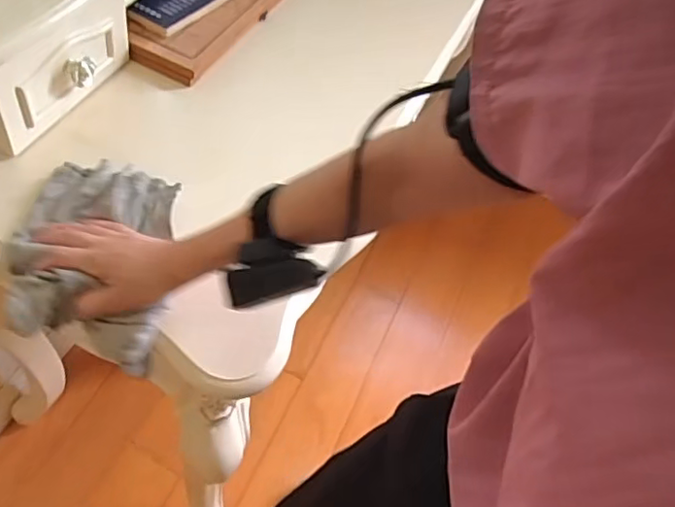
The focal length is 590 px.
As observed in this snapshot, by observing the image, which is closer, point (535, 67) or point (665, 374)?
point (665, 374)

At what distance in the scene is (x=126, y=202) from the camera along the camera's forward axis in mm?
554

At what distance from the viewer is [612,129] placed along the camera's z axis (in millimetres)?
204

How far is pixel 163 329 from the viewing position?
0.505m

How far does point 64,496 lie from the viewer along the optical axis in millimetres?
1152

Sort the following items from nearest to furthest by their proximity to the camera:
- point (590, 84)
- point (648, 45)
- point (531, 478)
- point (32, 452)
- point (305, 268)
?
point (648, 45)
point (590, 84)
point (531, 478)
point (305, 268)
point (32, 452)

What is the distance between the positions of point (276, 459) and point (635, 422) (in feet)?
3.782

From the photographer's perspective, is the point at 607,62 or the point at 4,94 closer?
the point at 607,62

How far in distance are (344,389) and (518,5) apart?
1235 mm

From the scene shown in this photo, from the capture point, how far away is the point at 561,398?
0.220 meters

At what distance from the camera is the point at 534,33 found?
23.7 cm

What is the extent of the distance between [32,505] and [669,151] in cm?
130.4

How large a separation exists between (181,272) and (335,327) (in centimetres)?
98.5

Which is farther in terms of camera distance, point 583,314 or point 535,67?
point 535,67

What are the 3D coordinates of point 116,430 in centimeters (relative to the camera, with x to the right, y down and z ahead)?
(-46.6, 36.5, 119.9)

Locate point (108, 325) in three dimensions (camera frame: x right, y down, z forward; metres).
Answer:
(-0.199, 0.061, 0.486)

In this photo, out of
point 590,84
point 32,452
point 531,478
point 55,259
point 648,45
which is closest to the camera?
point 648,45

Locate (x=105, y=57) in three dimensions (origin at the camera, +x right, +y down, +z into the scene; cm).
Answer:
(-27.4, -23.0, 64.0)

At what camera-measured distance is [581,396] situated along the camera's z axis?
0.702ft

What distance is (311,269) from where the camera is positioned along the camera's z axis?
425 mm

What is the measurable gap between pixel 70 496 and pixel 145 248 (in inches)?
35.76

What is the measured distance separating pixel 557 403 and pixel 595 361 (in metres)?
0.021

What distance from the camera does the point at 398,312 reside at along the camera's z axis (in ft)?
5.036
